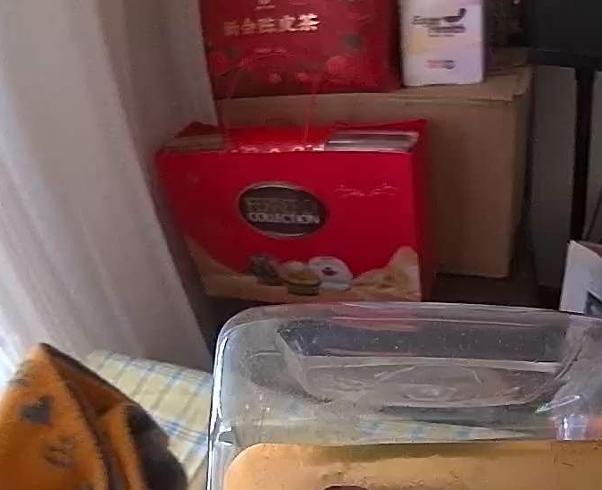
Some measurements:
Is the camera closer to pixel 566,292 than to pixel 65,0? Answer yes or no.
No
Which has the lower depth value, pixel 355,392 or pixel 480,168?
Pixel 355,392
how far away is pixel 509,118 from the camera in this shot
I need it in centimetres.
57.8 centimeters
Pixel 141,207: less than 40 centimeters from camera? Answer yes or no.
No
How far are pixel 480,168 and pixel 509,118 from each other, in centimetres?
7.3 centimeters
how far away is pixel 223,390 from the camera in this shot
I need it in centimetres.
9.7 centimeters
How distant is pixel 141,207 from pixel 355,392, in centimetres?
51.9 centimeters
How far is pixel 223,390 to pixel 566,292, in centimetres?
57.8 centimeters
